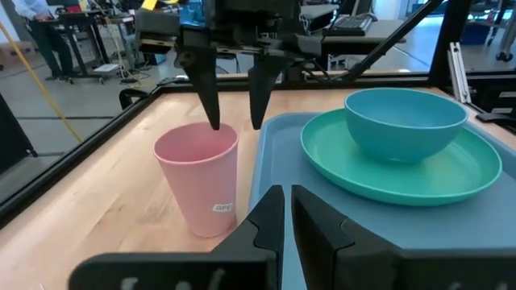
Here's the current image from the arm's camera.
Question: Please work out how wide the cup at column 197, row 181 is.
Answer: 6.7 cm.

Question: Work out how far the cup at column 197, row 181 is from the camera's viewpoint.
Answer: 23.3 cm.

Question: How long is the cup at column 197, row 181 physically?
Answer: 12.1 cm.

